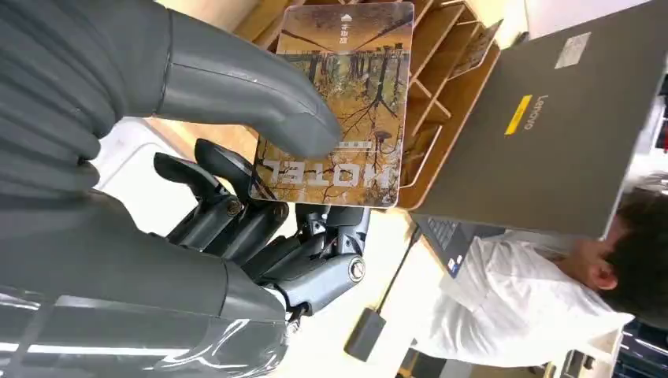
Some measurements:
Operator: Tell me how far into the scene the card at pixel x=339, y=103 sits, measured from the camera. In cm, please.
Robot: 12.7 cm.
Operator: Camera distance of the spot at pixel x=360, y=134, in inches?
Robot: 4.8 in.
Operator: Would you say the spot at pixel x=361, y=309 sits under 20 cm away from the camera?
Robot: Nope.
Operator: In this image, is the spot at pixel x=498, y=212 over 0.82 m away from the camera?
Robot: Nope.
